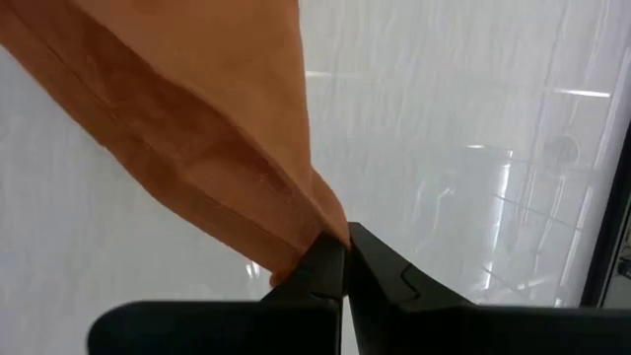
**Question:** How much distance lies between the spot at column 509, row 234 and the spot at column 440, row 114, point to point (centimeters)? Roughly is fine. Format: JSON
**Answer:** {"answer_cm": 16}

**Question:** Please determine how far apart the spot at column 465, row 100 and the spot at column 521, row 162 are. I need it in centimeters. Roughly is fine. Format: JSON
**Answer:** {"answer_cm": 10}

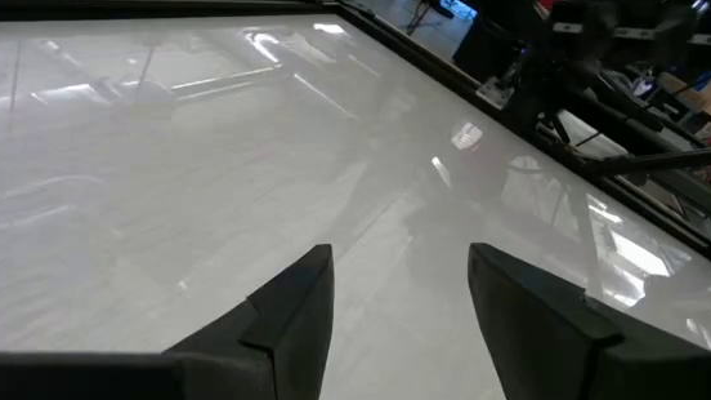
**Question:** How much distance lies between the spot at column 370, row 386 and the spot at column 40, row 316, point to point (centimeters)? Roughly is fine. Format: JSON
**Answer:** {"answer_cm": 16}

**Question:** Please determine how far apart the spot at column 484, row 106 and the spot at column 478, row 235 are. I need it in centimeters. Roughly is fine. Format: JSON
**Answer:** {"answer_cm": 37}

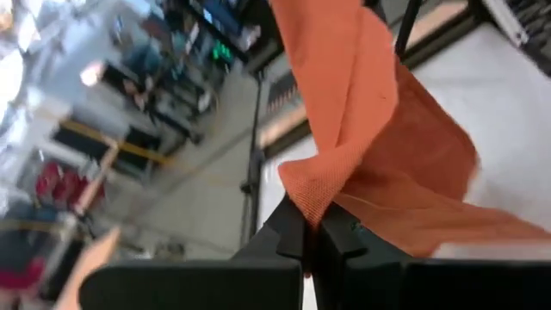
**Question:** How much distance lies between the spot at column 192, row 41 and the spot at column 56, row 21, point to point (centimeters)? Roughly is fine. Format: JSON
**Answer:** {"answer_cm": 173}

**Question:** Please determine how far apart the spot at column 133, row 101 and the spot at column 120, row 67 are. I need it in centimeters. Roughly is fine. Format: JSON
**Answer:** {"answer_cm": 50}

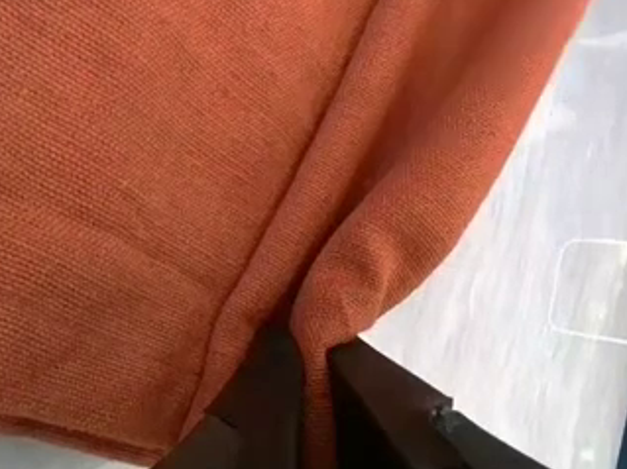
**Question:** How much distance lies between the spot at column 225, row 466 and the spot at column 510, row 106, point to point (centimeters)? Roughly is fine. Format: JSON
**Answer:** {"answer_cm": 9}

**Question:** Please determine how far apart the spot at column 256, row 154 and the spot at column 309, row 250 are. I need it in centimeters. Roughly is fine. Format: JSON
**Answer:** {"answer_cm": 2}

